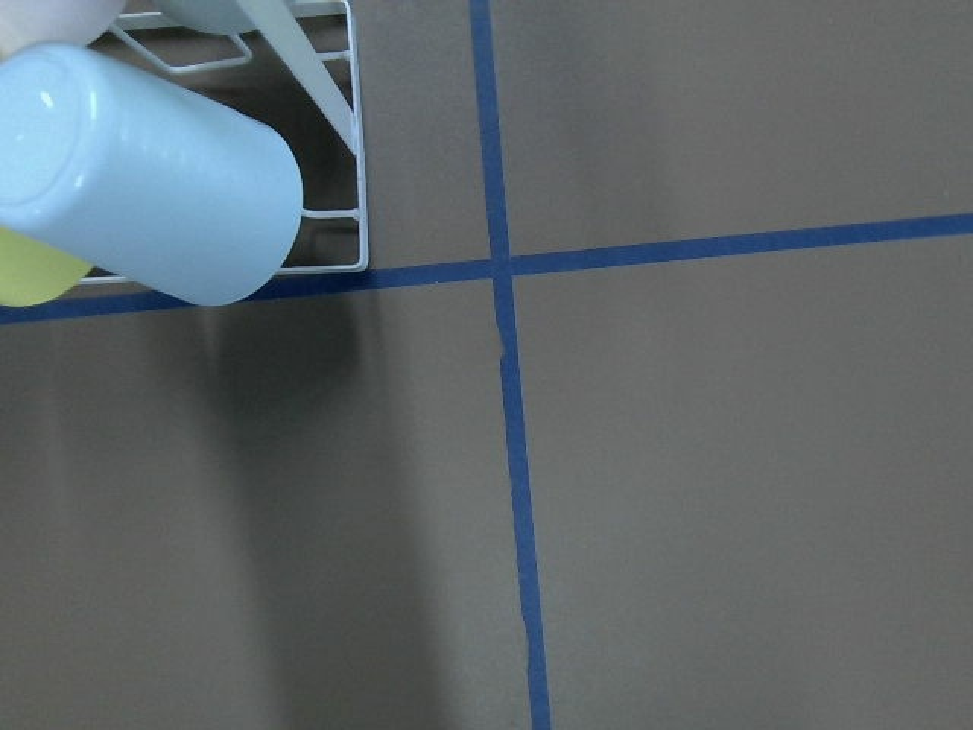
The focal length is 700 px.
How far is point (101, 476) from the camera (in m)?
0.36
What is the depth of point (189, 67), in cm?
35.2
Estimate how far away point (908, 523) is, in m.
0.35
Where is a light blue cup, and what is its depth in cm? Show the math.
Pixel: (154, 177)
Edges: (101, 268), (174, 84)
Span in pixels = sqrt((174 - 101)^2 + (268 - 84)^2) = 198 px
Real span ≈ 6.3 cm
Depth = focal length * real span / span in pixels = 700 * 6.3 / 198 = 22.3 cm
